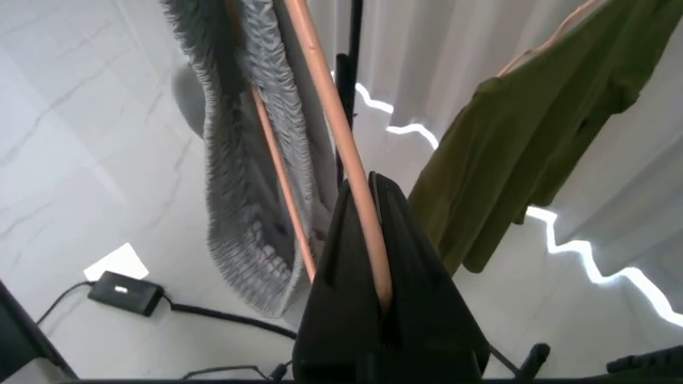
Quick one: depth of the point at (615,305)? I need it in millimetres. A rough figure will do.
1147

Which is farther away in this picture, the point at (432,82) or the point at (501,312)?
point at (432,82)

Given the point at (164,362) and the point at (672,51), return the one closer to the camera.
point at (672,51)

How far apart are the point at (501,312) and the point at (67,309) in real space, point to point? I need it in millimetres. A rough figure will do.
1419

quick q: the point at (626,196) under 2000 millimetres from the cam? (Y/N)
Y.

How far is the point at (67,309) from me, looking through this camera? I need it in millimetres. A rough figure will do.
1096

